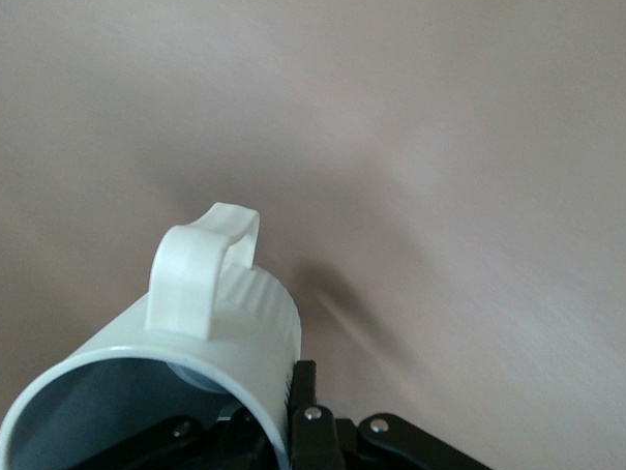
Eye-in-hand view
Q: How far is the point at [622, 420] from where the picture was taken?
A) 19.3 centimetres B) 30.8 centimetres C) 7.6 centimetres D) 12.1 centimetres
A: A)
Q: Identify whichever of the cup at [209, 342] and the point at [532, 86] lies farther from the camera.
A) the point at [532, 86] B) the cup at [209, 342]
A: A)
Q: what is distance of the point at [42, 110] to the camera
A) 54.9 centimetres B) 26.1 centimetres
A: B)
